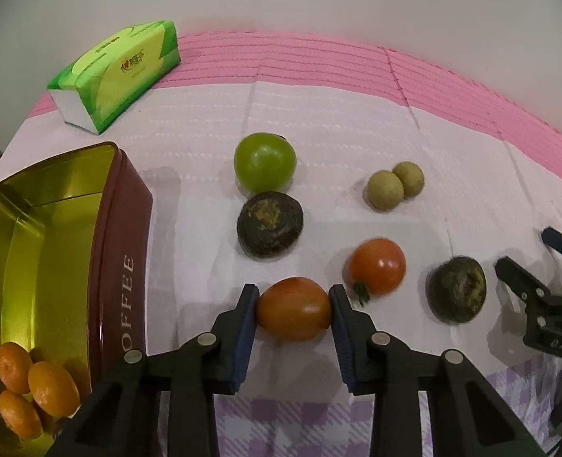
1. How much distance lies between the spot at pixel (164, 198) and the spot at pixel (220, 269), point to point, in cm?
6.5
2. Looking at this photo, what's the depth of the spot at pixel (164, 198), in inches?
6.1
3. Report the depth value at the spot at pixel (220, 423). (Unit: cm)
9.9
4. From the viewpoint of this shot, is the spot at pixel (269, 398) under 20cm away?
yes
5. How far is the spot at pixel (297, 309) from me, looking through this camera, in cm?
9.9
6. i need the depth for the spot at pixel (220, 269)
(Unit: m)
0.136
